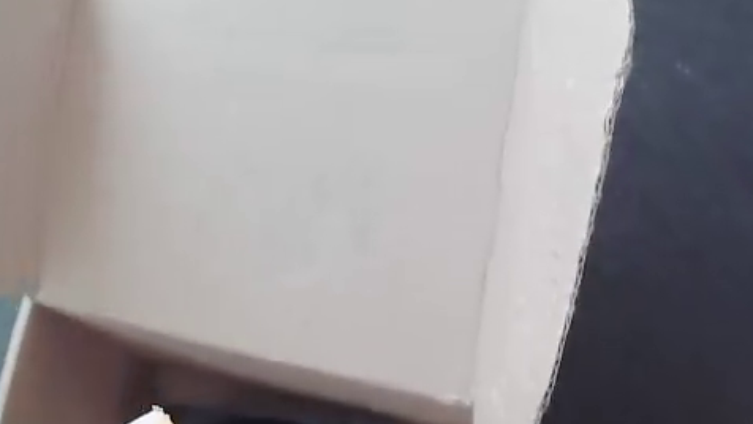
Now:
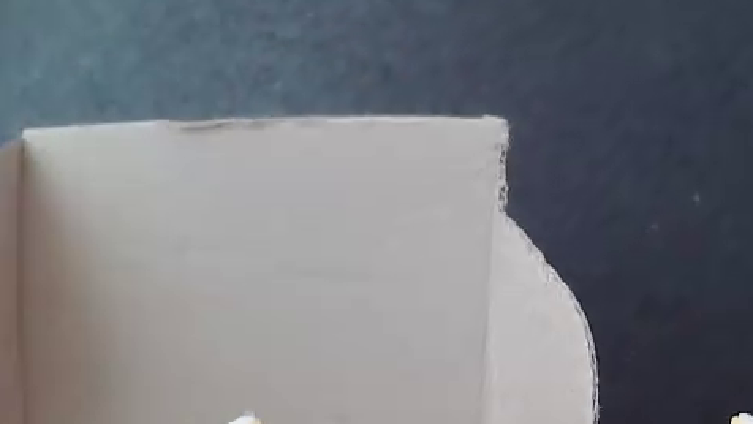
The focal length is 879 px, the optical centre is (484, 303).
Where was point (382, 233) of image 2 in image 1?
[420, 16]
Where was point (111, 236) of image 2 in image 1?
[160, 32]
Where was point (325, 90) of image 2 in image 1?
out of view
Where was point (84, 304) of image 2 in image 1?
[122, 95]
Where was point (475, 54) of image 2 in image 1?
out of view
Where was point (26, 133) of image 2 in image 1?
out of view
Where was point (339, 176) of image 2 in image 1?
out of view
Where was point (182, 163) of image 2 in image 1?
out of view
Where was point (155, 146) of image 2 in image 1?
out of view
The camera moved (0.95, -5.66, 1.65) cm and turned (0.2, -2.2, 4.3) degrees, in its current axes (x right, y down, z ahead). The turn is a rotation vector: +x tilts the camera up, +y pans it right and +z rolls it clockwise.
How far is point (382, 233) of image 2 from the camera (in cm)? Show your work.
In image 1: (420, 16)
Lens distortion: too large to triangulate
Depth by eye ≈ 20.0 cm
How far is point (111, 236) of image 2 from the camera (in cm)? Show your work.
In image 1: (160, 32)
Lens distortion: too large to triangulate
Depth by eye ≈ 22.9 cm
